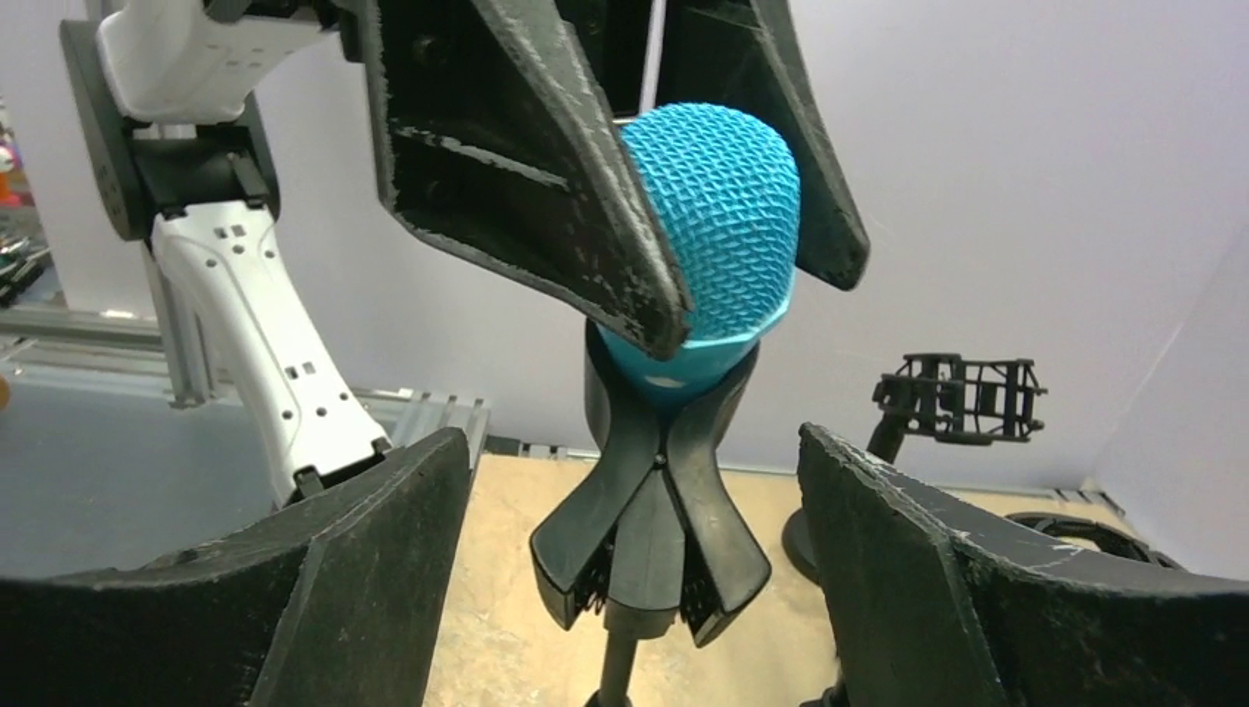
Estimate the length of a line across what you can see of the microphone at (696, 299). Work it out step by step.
True size ≈ 6.6 cm
Endpoints: (684, 404), (720, 106)
Size in the image = sqrt((720 - 684)^2 + (404 - 106)^2) = 300 px
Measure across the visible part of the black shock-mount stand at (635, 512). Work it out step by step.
True size ≈ 4.1 cm
Endpoints: (545, 518), (735, 506)
Size in the image = sqrt((735 - 545)^2 + (518 - 506)^2) = 190 px
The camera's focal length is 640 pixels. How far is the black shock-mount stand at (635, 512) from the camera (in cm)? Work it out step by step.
Distance from the camera = focal length * true size / size in the image = 640 * 4.1 / 190 = 13.8 cm
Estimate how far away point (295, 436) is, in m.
0.368
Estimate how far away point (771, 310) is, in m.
0.134
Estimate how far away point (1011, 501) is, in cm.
71.2
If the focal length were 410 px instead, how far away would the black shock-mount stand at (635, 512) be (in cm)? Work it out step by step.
Distance from the camera = focal length * true size / size in the image = 410 * 4.1 / 190 = 8.8 cm
